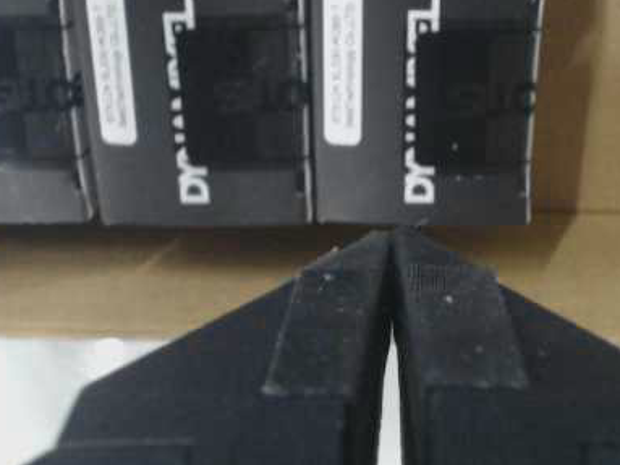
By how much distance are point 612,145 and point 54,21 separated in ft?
0.484

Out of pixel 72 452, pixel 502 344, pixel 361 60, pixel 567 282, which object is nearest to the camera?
pixel 72 452

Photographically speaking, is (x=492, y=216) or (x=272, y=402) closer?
(x=272, y=402)

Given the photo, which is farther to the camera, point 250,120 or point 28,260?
point 28,260

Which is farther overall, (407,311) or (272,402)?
(407,311)

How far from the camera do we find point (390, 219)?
24.2 cm

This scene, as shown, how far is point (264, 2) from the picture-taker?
0.733 feet

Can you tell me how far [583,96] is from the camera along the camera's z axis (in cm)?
27.9

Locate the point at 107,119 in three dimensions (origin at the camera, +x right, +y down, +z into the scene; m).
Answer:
(-0.044, -0.025, 0.238)

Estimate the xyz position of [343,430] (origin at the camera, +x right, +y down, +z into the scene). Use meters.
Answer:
(0.003, 0.017, 0.091)

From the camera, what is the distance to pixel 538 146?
28.7 centimetres

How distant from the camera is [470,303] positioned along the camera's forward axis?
0.384 feet

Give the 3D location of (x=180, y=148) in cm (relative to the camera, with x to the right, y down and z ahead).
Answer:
(-2.9, -1.9, 23.9)

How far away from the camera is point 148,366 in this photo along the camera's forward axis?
9.8cm

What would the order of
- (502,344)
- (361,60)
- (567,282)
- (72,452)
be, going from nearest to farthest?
(72,452) < (502,344) < (361,60) < (567,282)

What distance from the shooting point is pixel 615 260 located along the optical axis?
0.273m

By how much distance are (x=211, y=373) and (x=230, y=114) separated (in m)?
0.143

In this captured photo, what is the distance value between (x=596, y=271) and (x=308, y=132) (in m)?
0.085

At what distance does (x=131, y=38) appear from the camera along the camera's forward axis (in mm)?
229

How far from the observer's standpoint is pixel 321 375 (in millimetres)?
98

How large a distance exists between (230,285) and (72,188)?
46 millimetres

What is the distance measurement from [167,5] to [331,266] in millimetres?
110
